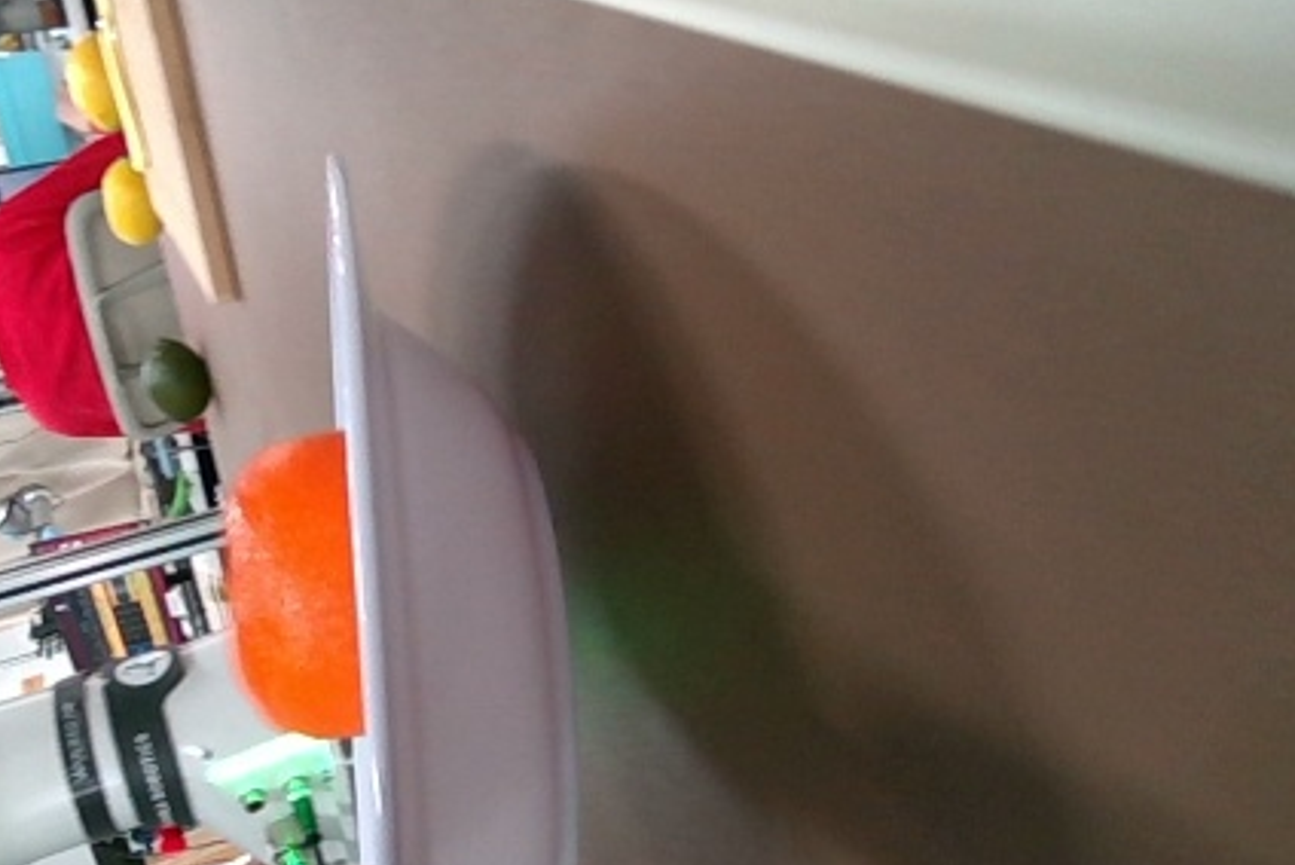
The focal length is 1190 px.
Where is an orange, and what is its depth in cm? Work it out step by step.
Position in the image: (291, 573)
Edges: (281, 444), (302, 731)
Apparent size = sqrt((302 - 281)^2 + (731 - 444)^2) = 288 px
Physical size ≈ 5.3 cm
Distance = focal length * physical size / apparent size = 1190 * 5.3 / 288 = 21.9 cm
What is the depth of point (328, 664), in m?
0.21
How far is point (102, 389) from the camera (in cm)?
197.7
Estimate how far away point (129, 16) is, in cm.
77.1
